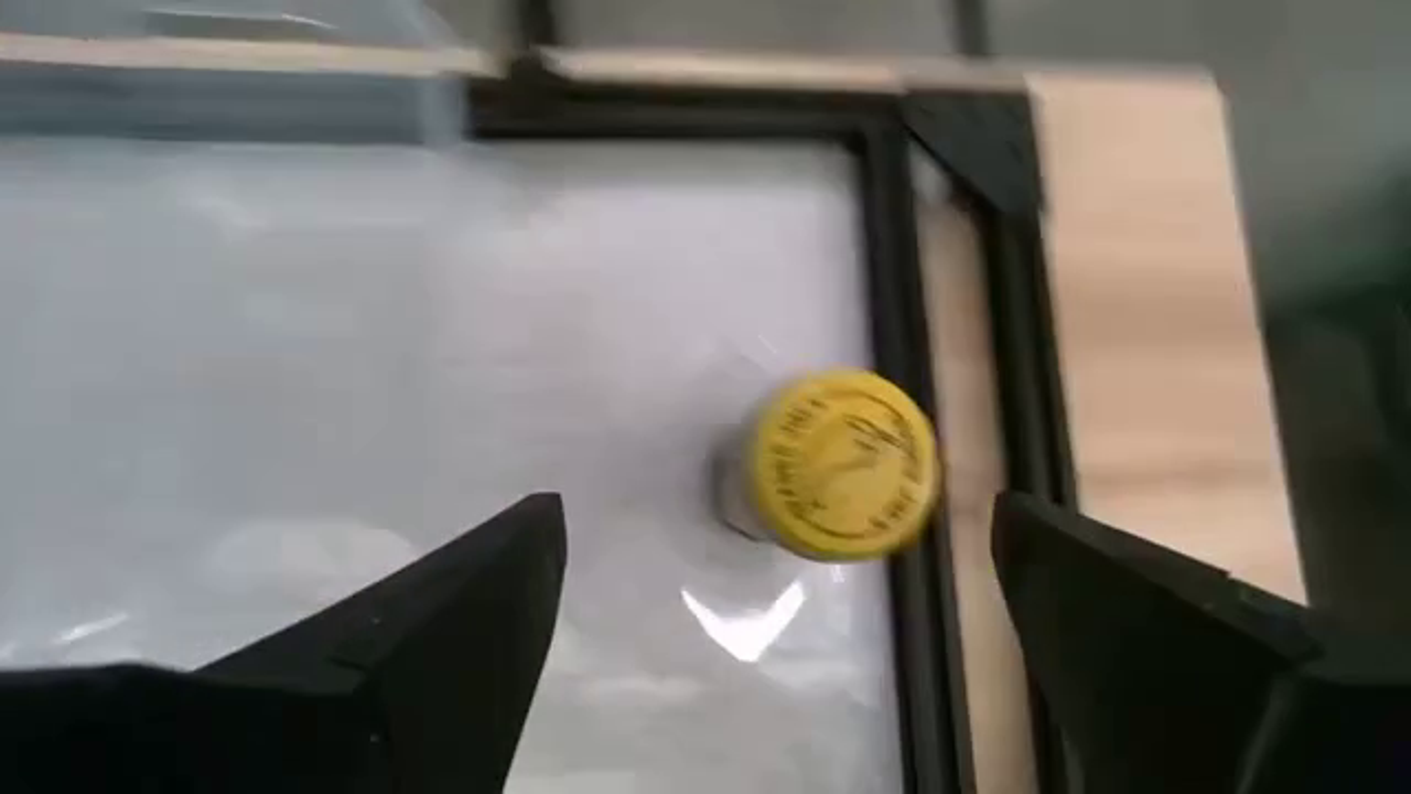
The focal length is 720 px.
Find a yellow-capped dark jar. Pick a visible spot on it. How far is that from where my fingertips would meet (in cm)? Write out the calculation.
Where the fingertips would meet: pixel (785, 522), depth ≈ 10.9 cm
Yellow-capped dark jar: pixel (838, 466), depth ≈ 17.6 cm
Ahead = object depth - fingertip depth = 17.6 - 10.9 = 6.7 cm
Right of the fingertips ≈ 1.9 cm
Down from the fingertips ≈ -0.2 cm
Straight-line distance = sqrt(ahead^2 + right^2 + down^2) = sqrt(6.7^2 + 1.9^2 + (-0.2)^2) = 7.0 cm
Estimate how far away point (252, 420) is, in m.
0.26
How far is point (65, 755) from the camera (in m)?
0.04
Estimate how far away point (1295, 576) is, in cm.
30.6
